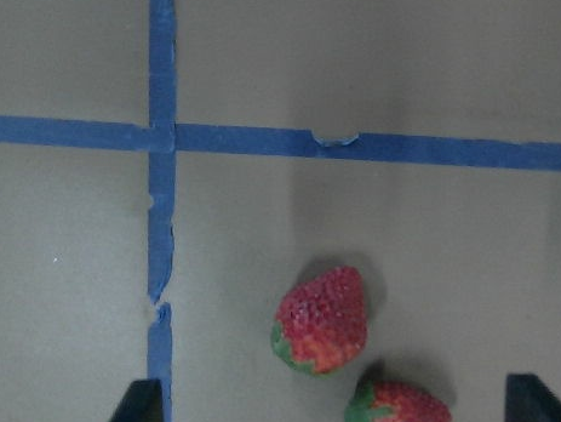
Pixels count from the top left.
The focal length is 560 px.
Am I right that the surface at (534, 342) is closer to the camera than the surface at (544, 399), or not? No.
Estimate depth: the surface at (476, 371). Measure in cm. 20.7 centimeters.
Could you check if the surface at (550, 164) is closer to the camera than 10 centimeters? No.
